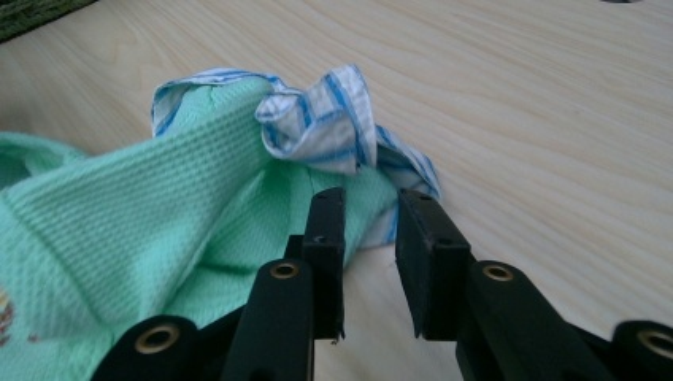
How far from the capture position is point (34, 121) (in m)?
0.21

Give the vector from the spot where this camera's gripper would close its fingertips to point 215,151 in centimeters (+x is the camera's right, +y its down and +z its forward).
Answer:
(-5.0, -2.0, 0.5)

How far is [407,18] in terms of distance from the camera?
23.2 centimetres

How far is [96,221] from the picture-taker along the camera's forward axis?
0.357 feet

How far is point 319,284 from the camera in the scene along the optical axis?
0.07 m

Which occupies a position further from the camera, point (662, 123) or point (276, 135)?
point (662, 123)

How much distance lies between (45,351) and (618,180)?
251 millimetres

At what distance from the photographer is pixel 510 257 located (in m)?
0.14

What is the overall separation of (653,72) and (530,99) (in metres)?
0.07

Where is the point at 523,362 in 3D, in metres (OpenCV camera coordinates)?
(0.026, 0.024, 0.048)

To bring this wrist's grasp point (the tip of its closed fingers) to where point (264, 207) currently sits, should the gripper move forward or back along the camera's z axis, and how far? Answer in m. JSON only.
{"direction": "forward", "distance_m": 0.024}

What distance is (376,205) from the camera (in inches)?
5.38

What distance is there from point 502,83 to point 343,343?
0.16 metres

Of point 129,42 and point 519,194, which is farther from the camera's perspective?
point 129,42

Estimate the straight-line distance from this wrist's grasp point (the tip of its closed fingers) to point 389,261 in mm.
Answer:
40

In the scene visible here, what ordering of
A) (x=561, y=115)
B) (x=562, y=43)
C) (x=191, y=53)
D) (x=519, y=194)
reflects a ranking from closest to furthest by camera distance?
(x=519, y=194), (x=561, y=115), (x=562, y=43), (x=191, y=53)

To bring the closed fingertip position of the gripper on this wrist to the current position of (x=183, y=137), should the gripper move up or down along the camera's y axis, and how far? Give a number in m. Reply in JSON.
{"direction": "up", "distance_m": 0.024}

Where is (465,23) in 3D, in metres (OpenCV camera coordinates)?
(0.085, -0.109, 0.223)

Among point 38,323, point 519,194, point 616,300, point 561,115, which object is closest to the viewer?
point 38,323

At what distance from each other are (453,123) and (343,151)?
0.09 m

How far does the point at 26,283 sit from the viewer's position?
3.90 inches

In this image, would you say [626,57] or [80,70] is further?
[80,70]

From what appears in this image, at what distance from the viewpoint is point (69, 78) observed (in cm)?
23.1

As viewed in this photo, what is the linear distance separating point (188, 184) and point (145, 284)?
0.112 feet

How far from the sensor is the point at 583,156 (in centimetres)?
16.1

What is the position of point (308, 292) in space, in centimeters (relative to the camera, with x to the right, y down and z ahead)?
(-0.5, 1.9, 6.3)

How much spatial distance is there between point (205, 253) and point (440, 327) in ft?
0.28
